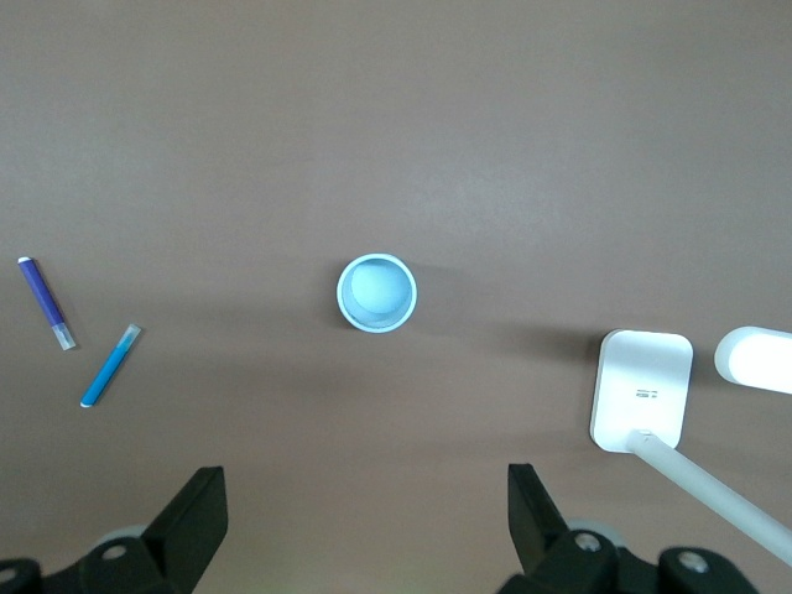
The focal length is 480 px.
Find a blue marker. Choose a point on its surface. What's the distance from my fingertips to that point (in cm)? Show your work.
Where the fingertips would meet: pixel (367, 473), depth ≈ 16.4 cm
Blue marker: pixel (29, 266), depth ≈ 62.3 cm
Ahead = object depth - fingertip depth = 62.3 - 16.4 = 45.9 cm
Right of the fingertips ≈ -47.5 cm
Down from the fingertips ≈ -10.2 cm
Straight-line distance = √(ahead² + right² + down²) = √(45.9² + (-47.5)² + (-10.2)²) = 66.8 cm
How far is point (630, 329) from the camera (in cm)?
64.3
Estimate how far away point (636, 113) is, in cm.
61.1
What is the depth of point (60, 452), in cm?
66.3
